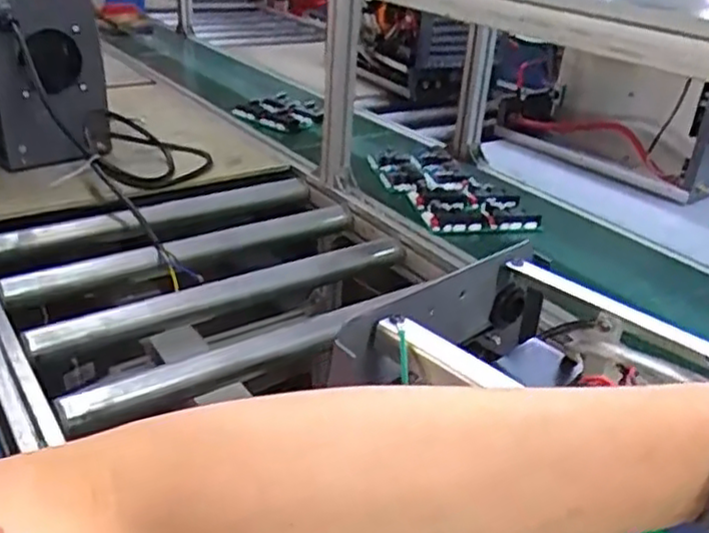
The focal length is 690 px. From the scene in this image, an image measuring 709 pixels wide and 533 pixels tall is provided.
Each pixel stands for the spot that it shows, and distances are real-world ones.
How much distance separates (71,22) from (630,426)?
4.130ft

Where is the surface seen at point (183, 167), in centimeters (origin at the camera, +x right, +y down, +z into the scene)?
(-32.8, -18.9, 132.7)

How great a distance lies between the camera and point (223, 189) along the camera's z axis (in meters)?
1.289

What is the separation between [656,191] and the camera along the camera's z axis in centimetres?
138.2

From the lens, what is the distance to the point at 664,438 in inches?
8.73

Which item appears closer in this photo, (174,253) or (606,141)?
(174,253)

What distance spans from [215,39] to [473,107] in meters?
1.650

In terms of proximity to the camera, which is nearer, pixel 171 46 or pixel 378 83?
pixel 378 83

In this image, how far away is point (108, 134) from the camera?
1364mm

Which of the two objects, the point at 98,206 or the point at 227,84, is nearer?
the point at 98,206

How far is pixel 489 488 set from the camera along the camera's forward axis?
8.77 inches

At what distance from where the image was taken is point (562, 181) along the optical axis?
142.5cm

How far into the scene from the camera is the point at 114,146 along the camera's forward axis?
1.381m

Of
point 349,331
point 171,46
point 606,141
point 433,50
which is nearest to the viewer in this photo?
point 349,331

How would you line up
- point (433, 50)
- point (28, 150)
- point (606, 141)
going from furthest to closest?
point (433, 50)
point (606, 141)
point (28, 150)

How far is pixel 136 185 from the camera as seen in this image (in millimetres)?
1234

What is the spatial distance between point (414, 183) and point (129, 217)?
0.514m

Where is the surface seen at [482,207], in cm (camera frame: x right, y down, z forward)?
(22.7, -10.4, 123.0)

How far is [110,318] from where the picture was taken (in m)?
0.902

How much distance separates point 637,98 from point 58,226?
4.042ft

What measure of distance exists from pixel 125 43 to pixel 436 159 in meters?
1.407

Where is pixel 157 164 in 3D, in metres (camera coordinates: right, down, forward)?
(-0.399, -0.206, 1.403)

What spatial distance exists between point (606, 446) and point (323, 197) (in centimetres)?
117.5
